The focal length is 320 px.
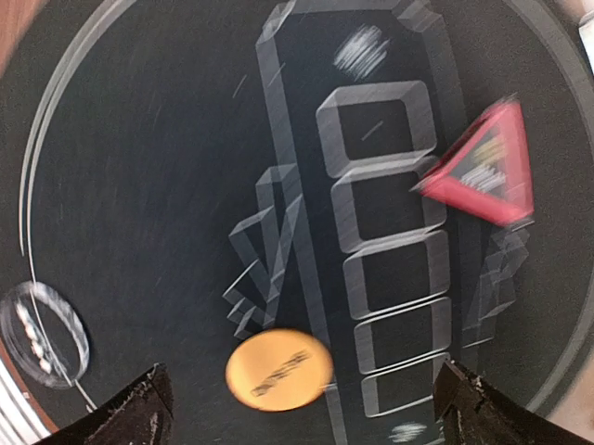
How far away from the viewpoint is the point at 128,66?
0.12 metres

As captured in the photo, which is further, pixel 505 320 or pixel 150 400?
pixel 505 320

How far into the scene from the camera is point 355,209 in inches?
5.39

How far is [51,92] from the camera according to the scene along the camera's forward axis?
4.41 inches

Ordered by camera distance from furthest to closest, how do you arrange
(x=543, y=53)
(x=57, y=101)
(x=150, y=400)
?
(x=543, y=53), (x=57, y=101), (x=150, y=400)

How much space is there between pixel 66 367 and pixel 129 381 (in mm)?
41

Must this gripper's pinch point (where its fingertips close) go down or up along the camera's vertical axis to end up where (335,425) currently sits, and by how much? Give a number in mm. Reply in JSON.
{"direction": "down", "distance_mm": 63}

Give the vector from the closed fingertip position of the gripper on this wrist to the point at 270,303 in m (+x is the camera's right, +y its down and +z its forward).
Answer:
(-0.016, -0.017, 0.046)

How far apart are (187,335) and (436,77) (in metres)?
0.17

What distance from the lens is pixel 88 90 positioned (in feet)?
0.38

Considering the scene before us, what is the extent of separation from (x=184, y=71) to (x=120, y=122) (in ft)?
0.12

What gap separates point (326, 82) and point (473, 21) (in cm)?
9.6

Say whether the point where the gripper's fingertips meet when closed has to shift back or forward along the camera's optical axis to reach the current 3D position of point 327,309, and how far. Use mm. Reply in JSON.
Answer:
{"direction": "forward", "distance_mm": 50}

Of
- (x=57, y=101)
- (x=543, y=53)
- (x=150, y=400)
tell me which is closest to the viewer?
(x=150, y=400)

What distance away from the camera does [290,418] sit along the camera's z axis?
5.88 inches

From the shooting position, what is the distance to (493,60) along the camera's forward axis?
135mm

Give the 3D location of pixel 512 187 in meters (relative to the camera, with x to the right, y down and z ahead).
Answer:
(0.111, -0.017, 0.139)

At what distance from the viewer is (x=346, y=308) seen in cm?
14.3

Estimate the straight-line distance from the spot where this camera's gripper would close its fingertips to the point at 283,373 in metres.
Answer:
0.06

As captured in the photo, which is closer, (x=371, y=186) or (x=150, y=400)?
(x=150, y=400)

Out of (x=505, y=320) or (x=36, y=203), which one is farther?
(x=505, y=320)

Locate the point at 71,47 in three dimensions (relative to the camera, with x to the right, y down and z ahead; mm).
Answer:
(-114, -85, 110)

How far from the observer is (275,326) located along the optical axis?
140mm

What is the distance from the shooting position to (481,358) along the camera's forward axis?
0.523 ft

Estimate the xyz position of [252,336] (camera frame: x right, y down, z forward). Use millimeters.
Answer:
(-23, 54, 139)

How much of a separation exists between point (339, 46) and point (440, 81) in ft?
0.17

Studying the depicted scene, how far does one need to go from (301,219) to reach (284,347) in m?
0.06
